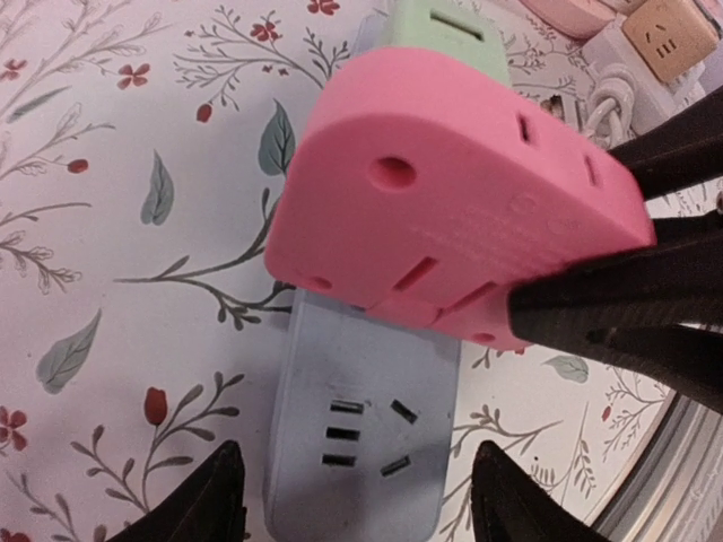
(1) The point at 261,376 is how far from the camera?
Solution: The depth is 0.112 m.
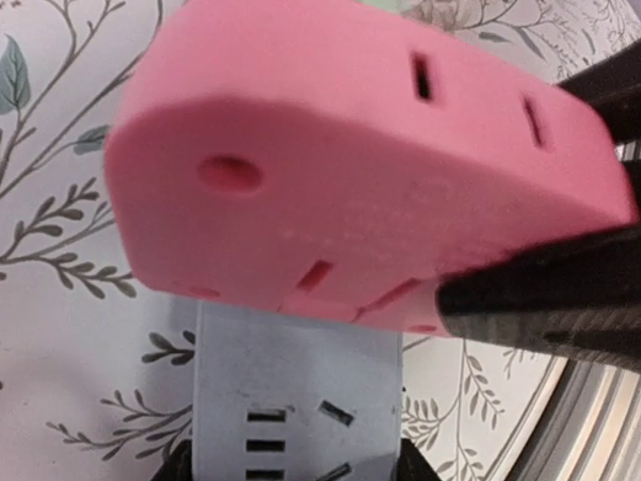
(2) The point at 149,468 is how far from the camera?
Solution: The depth is 0.093 m.
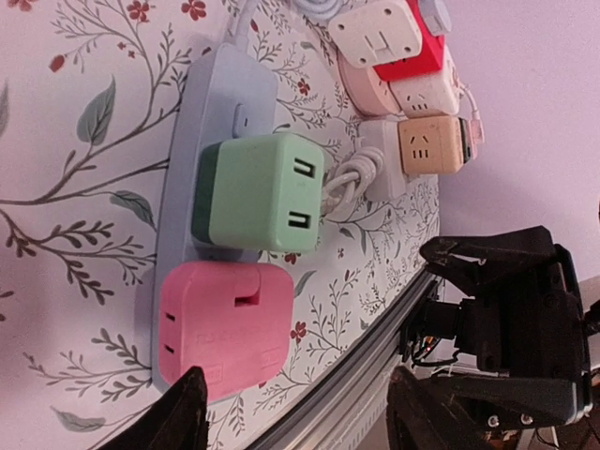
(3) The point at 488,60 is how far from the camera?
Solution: The depth is 0.527 m.
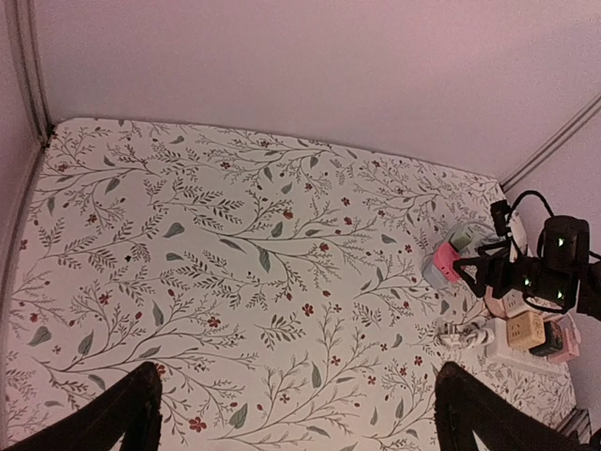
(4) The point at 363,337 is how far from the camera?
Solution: The depth is 0.430 m.
